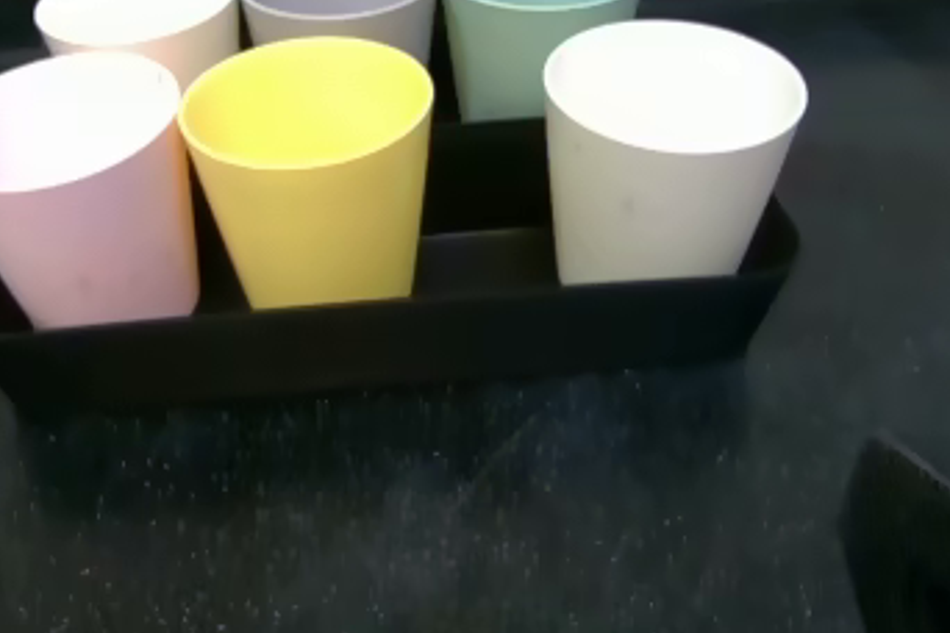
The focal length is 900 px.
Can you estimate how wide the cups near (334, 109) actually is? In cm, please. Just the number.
6.3
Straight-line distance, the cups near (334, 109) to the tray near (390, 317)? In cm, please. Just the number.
7.6
